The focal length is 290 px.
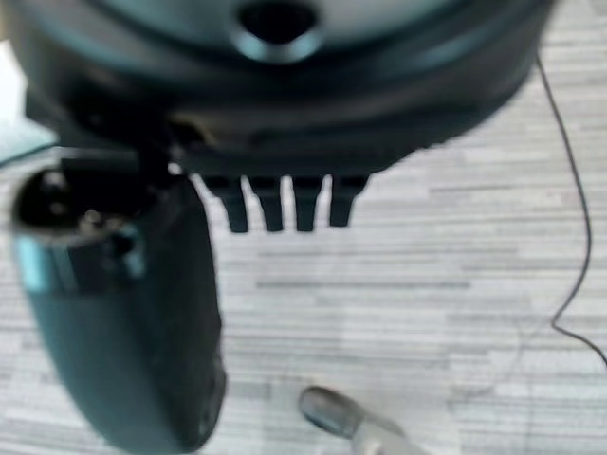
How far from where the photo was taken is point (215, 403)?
0.14 m

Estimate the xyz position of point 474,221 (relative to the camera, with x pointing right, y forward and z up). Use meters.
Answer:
(0.401, 0.671, 0.037)

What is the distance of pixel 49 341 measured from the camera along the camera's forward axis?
0.273 ft

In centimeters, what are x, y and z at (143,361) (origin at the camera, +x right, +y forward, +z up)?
(-5.2, 9.3, -4.0)

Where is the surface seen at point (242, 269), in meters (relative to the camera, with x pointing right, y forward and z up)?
(-0.154, 0.726, -0.082)

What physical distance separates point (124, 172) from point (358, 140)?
2.37 inches

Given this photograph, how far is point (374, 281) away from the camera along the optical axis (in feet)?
2.20

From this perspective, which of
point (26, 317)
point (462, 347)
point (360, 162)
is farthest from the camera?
point (26, 317)

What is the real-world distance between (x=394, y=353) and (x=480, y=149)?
536 millimetres

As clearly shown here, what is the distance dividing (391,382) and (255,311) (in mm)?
339

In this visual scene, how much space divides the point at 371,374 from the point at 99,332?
636mm

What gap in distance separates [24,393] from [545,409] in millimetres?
1219

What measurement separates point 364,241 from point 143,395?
63.2 cm

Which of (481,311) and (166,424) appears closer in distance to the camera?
(166,424)

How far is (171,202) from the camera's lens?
8.5 cm

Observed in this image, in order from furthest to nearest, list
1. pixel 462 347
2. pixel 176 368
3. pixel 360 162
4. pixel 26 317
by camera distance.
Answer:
pixel 26 317, pixel 462 347, pixel 176 368, pixel 360 162

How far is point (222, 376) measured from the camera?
0.457 ft

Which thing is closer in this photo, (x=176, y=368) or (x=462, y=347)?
(x=176, y=368)

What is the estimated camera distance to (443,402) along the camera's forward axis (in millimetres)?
590

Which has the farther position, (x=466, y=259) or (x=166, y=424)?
(x=466, y=259)

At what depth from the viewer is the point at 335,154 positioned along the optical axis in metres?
0.07

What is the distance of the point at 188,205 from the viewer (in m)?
0.09

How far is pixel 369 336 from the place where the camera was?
2.100 ft
